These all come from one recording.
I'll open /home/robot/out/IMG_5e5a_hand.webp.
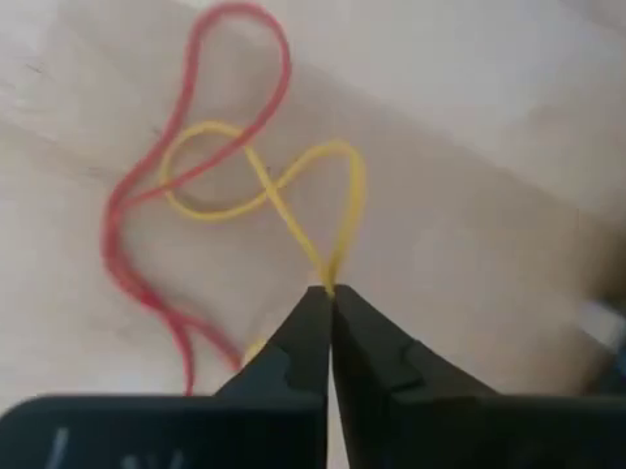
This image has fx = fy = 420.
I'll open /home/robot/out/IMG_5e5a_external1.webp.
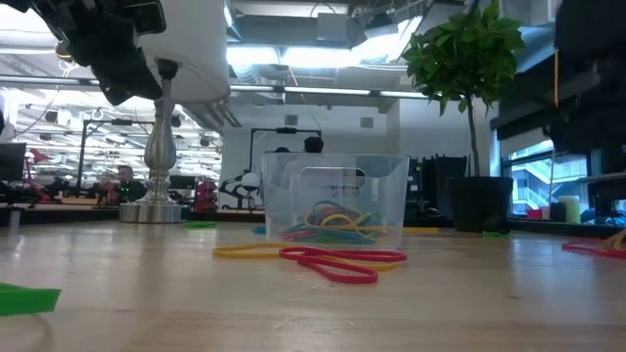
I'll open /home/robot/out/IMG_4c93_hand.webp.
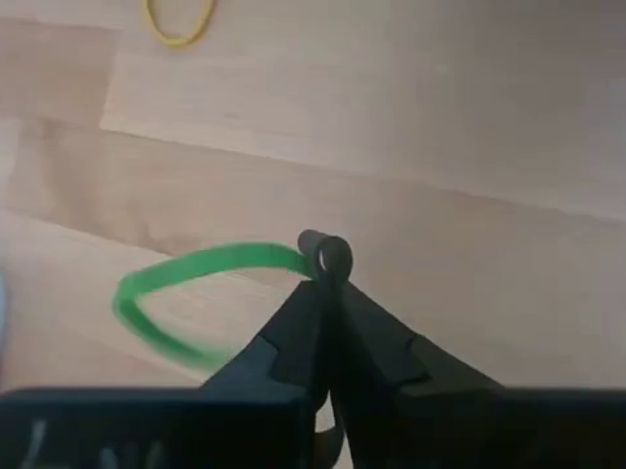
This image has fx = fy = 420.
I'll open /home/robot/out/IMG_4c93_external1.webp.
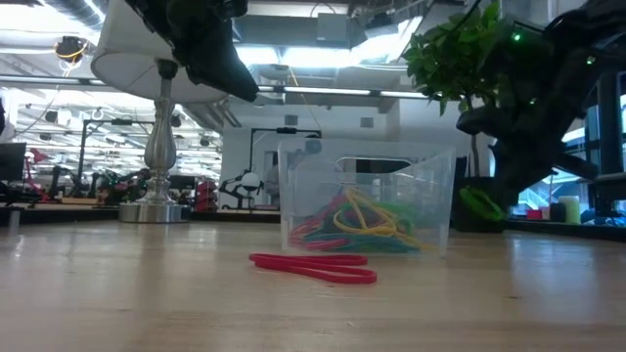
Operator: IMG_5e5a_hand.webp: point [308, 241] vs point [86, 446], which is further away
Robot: point [308, 241]
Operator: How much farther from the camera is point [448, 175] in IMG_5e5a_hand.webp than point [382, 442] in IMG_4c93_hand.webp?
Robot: 6.1 centimeters
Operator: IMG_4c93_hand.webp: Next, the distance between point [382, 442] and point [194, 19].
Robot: approx. 18.0 centimeters
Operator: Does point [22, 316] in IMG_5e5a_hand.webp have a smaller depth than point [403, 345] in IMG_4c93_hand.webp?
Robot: no
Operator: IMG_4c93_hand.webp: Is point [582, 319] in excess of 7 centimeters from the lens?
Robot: yes
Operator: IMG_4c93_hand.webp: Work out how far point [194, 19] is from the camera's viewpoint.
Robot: approx. 18.0 centimeters
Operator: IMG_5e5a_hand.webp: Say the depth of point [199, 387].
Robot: approx. 14.0 centimeters
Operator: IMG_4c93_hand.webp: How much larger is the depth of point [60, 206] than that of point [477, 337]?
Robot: approx. 4.7 centimeters
